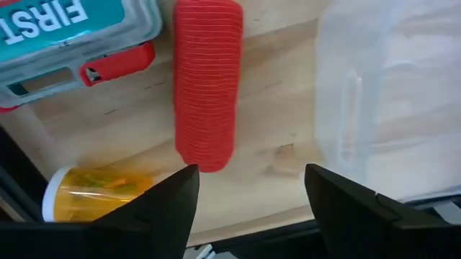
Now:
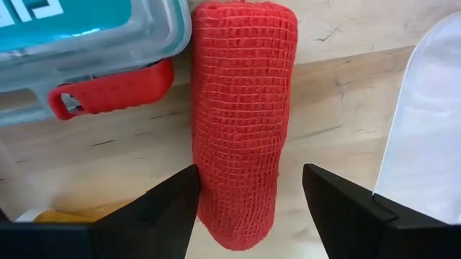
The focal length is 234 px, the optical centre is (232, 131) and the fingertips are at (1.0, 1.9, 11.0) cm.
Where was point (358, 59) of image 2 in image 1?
[284, 30]
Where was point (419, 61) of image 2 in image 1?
[324, 29]
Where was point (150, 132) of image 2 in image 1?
[145, 99]
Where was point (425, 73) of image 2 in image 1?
[328, 37]
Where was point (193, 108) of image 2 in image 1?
[174, 76]
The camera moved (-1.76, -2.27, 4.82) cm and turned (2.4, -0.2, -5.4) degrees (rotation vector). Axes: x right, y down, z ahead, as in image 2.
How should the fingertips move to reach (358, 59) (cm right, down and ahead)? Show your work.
In image 1: (284, 30)
Lens distortion: small
Without the rotation = (284, 30) rotated by (-2.4, 0.2, 5.4) degrees = (293, 47)
Parallax in x = 293 - 358 = -65 px
Pixels from centre = 293 - 232 = 61 px
Depth = (focal length * move right - pixels from centre * move ahead) / parallax = (234 * (-1.76) - 61 * 4.82) / (-65) = (-411.84 - 294.02) / (-65) = -705.86 / (-65) = 10.9 cm
Right of the camera = (x - centre x) * depth / focal length = (358 - 232) * 10.9 / 234 = 5.9 cm
Down from the camera = (y - centre y) * depth / focal length = (59 - 131) * 10.9 / 234 = -3.4 cm
Offset = (right, down, depth) - fingertips = (5.9, -3.4, 10.9) - (1.0, 1.9, 11.0) = (4.9, -5.3, -0.1) cm
Between the fingers? no
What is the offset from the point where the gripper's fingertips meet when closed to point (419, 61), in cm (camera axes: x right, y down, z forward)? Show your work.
In image 1: (324, 29)
Lens distortion: small
Without the rotation = (324, 29) rotated by (-2.4, 0.2, 5.4) degrees = (332, 49)
Parallax in x = 332 - 419 = -87 px
Pixels from centre = 332 - 232 = 100 px
Depth = (focal length * move right - pixels from centre * move ahead) / parallax = (234 * (-1.76) - 100 * 4.82) / (-87) = (-411.84 - 482) / (-87) = -893.84 / (-87) = 10.3 cm
Right of the camera ≈ 8.4 cm
Down from the camera ≈ -3.1 cm
Offset = (right, down, depth) - fingertips = (8.4, -3.1, 10.3) - (1.0, 1.9, 11.0) = (7.4, -5.0, -0.7) cm
Between the fingers? no
